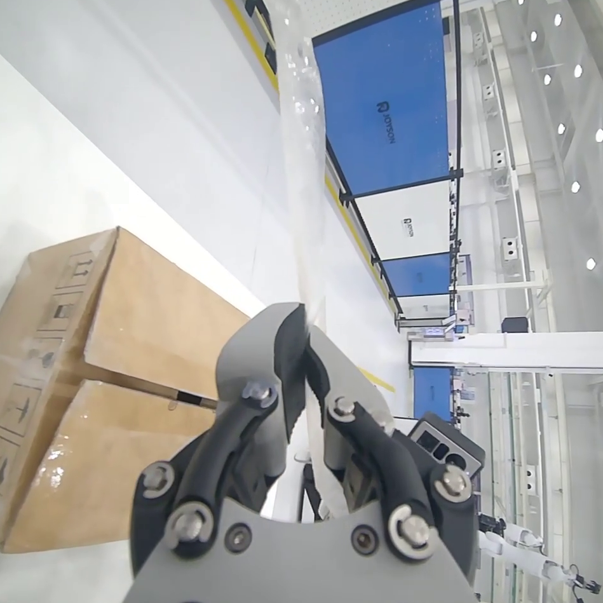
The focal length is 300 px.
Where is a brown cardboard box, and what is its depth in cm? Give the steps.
Pixel: (101, 308)
Edges: (15, 551), (160, 256)
Size in pixels = √((160 − 15)² + (551 − 256)²) = 329 px
Physical size ≈ 23.6 cm
Depth = focal length × physical size / size in pixels = 300 × 23.6 / 329 = 21.5 cm
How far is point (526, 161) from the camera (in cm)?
570.1
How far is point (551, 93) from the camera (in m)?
5.293
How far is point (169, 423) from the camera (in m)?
0.271
